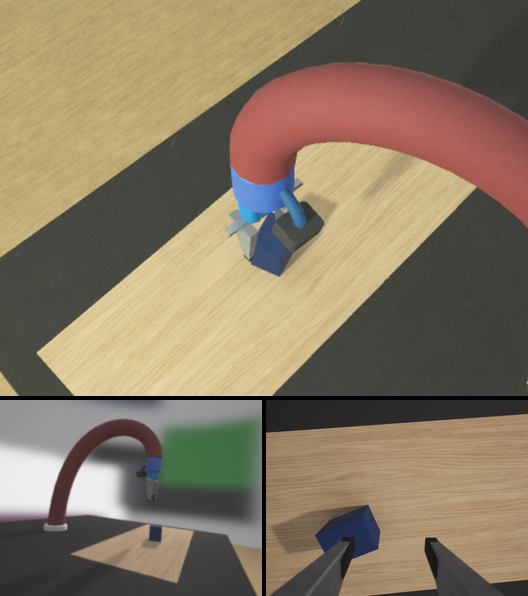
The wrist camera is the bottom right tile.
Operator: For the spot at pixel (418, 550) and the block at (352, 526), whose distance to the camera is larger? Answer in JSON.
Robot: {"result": "spot at pixel (418, 550)"}
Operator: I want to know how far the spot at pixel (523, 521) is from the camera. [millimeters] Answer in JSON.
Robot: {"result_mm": 275}
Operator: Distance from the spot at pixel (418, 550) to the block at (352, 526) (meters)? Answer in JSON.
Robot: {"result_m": 0.125}
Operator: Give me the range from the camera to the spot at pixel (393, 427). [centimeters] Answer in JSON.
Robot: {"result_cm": 23.6}
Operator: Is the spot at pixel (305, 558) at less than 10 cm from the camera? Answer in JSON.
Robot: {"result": false}
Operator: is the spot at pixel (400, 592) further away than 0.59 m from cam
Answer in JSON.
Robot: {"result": false}
